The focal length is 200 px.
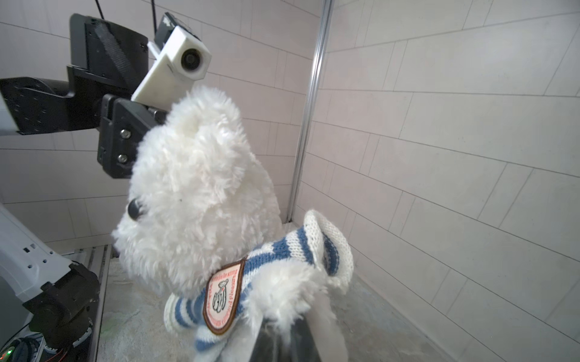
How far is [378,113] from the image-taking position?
0.652m

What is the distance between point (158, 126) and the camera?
16.2cm

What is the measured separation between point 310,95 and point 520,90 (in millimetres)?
615

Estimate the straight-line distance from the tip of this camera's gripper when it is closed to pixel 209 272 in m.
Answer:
0.067

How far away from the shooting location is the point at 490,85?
443 mm

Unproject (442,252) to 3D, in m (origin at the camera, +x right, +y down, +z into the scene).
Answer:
(0.432, 0.141, 0.537)

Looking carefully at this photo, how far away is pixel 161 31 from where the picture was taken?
7.30 inches

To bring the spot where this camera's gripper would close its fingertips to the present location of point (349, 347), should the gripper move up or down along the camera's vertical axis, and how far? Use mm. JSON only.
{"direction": "down", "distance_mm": 299}

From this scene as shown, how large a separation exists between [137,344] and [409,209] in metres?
0.750

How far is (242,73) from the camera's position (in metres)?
0.723

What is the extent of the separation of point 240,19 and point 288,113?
34.0 cm

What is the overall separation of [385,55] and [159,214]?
758 millimetres

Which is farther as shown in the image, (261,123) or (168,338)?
(261,123)

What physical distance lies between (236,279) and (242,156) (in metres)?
0.074

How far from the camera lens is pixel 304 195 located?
3.239 feet

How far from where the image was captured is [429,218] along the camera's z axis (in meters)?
0.558

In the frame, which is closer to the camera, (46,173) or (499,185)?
(499,185)

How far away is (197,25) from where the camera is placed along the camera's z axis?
61.5cm

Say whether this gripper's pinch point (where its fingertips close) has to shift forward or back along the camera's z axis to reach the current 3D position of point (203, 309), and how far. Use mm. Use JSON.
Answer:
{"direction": "forward", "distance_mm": 45}

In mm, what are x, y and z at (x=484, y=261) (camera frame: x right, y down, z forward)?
(475, 143, 472)

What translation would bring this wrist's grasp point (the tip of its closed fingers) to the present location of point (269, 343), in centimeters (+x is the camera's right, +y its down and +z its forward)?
(-0.2, -0.5, -2.7)

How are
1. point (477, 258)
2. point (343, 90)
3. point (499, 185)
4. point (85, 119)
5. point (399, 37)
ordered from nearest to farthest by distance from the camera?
point (85, 119) → point (499, 185) → point (477, 258) → point (399, 37) → point (343, 90)

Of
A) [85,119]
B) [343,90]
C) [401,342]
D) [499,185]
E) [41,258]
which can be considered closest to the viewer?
[85,119]

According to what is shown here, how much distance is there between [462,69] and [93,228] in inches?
43.09

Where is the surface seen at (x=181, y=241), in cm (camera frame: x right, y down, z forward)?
(-6.6, 2.9, 13.7)

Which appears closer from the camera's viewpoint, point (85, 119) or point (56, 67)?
point (85, 119)

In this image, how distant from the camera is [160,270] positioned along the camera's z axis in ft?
0.459
